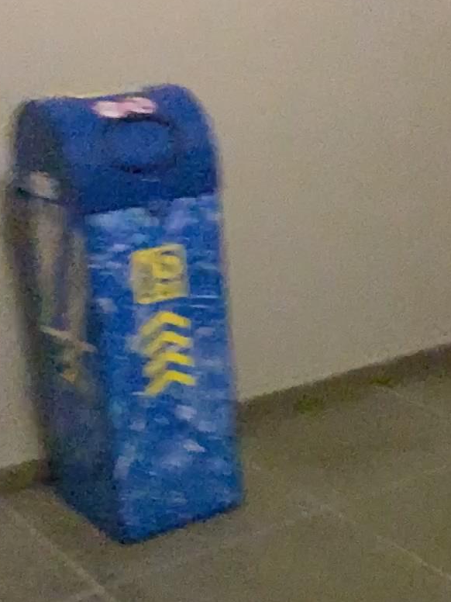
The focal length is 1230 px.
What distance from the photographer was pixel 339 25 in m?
3.72

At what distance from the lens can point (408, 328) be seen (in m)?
4.04

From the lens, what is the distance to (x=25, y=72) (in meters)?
3.29

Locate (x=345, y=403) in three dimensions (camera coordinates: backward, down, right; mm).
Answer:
(-3893, 325, 380)

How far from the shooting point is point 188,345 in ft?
10.3

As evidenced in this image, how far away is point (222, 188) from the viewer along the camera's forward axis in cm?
368

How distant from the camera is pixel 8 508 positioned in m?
3.36

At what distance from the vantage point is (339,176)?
384 centimetres

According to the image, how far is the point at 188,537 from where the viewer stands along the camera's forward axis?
3114 mm

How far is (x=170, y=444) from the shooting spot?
3.16 metres
